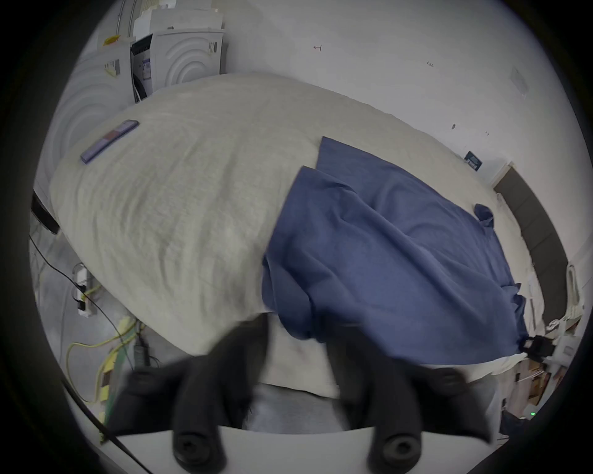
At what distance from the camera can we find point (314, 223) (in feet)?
0.58

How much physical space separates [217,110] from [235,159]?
0.725 ft

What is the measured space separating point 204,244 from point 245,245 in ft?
0.12

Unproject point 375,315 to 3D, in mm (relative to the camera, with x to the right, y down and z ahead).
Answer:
(69, 68, 134)

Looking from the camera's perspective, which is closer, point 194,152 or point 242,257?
point 242,257

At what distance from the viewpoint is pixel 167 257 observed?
13.1 cm

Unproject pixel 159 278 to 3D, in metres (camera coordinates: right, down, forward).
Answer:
(-0.121, 0.036, 0.121)

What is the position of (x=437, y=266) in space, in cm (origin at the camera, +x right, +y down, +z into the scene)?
(17.7, 3.6, 17.3)

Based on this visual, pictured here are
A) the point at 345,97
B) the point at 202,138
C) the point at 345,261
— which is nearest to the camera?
the point at 345,261

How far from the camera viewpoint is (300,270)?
145 millimetres

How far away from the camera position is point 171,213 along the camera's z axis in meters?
0.15

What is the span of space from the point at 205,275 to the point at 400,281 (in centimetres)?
18.9

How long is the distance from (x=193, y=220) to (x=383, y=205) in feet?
0.75

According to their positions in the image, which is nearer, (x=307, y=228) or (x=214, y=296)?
(x=214, y=296)

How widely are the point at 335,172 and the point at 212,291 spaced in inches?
8.33

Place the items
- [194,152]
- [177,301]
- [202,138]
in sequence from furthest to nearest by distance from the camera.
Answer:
[202,138] → [194,152] → [177,301]

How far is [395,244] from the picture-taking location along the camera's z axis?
0.18m

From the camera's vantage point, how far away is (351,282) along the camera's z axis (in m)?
0.15

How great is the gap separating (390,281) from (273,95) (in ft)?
1.84

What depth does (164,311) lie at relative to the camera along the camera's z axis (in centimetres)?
11.0

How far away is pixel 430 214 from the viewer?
8.93 inches

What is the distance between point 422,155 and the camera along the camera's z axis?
423 mm

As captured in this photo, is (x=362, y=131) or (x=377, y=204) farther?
(x=362, y=131)
